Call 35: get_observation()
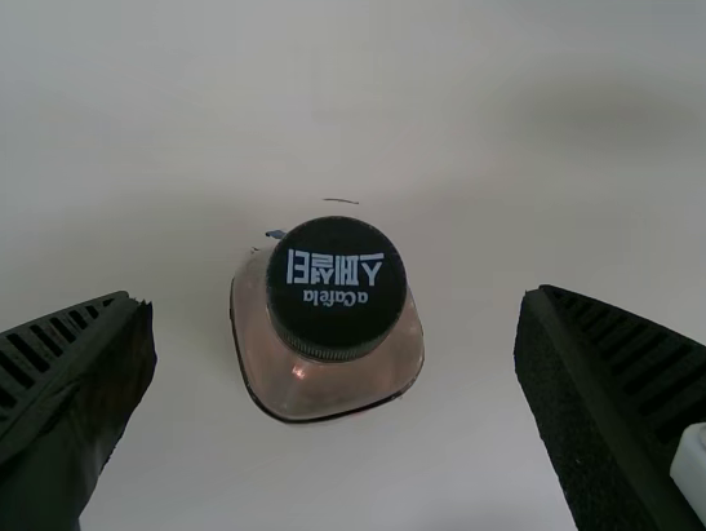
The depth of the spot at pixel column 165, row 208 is 31.5 centimeters.
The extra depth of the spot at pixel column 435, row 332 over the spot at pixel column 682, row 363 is 22.4 centimeters.
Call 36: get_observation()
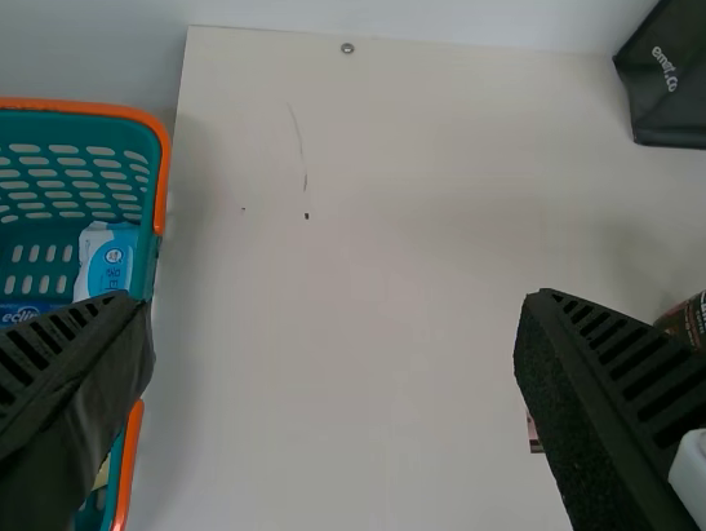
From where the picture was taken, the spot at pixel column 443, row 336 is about 43.9 centimeters away.
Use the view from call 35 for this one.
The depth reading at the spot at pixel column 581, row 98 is 37.8 centimeters.
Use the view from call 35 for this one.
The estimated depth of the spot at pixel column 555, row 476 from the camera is 28.6 centimeters.
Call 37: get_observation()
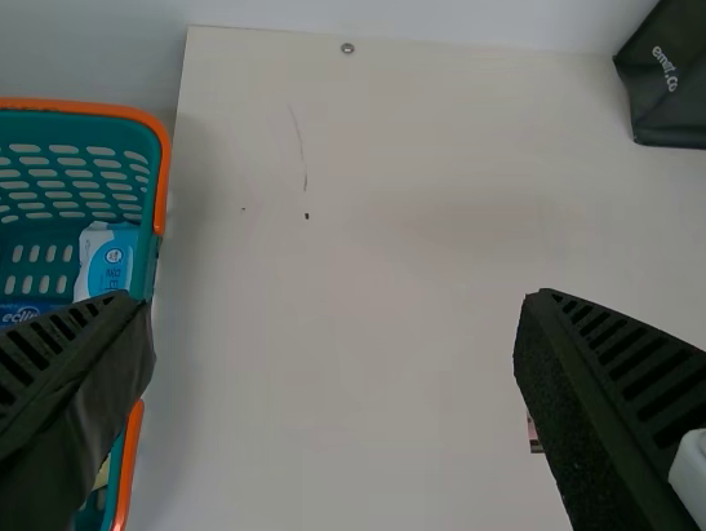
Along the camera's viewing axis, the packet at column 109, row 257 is 52.8 centimeters out.
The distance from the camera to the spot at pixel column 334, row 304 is 44.1 centimeters.
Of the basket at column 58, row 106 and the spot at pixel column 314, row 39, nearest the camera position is the basket at column 58, row 106.
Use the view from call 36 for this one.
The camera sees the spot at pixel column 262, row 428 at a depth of 39.9 centimeters.
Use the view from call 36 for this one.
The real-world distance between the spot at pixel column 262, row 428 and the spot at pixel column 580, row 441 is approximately 35.0 centimeters.
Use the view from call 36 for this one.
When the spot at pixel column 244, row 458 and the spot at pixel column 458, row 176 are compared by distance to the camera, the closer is the spot at pixel column 244, row 458.
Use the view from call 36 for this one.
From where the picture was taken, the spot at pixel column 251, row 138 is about 49.4 centimeters away.
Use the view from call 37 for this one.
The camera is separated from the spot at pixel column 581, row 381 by 8.4 centimeters.
